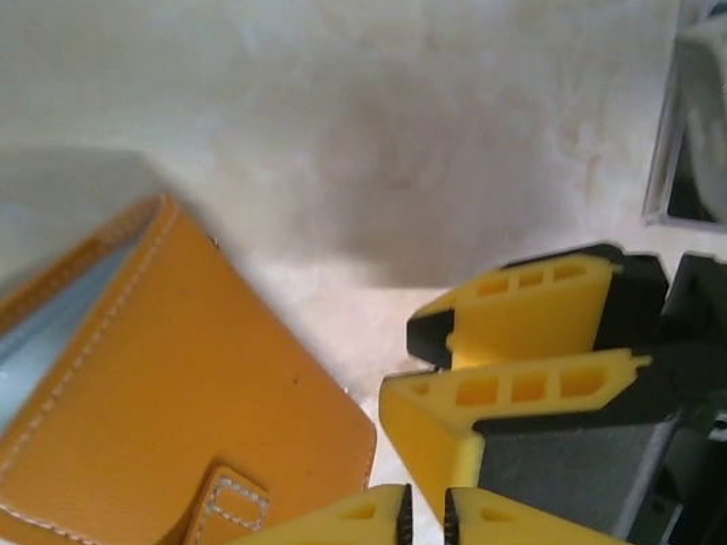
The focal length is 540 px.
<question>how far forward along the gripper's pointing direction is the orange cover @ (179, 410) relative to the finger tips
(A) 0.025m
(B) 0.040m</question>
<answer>A</answer>
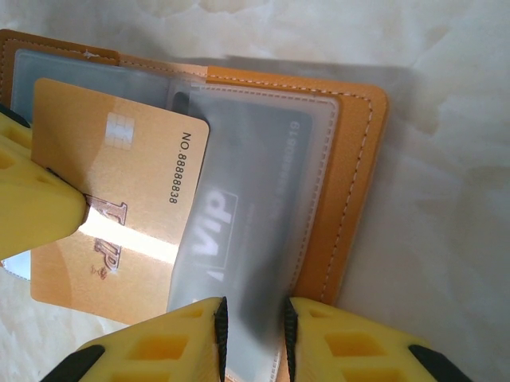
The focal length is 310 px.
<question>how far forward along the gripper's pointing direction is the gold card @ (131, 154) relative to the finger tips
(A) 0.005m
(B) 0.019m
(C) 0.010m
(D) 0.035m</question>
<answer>D</answer>
